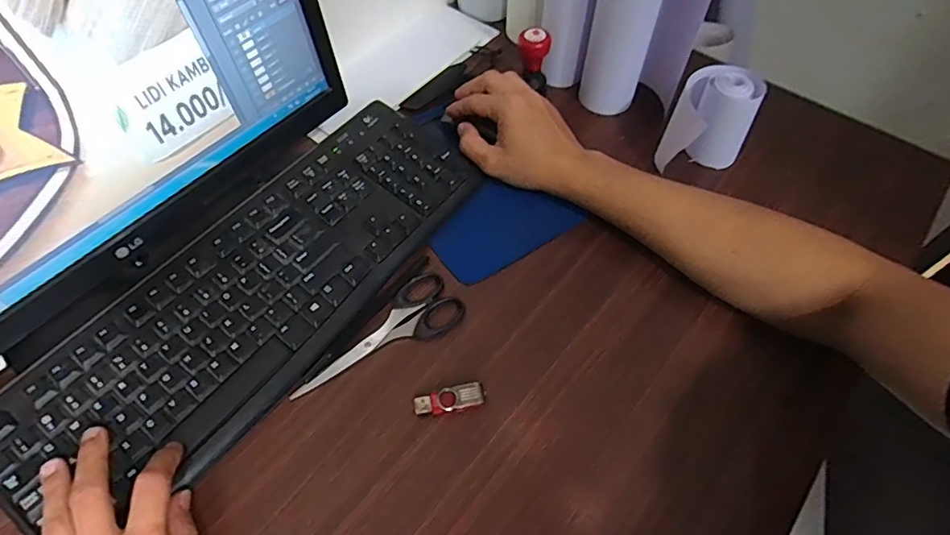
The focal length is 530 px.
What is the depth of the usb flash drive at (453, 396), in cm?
40.6
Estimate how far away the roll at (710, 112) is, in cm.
52.2
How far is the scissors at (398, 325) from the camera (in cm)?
43.7
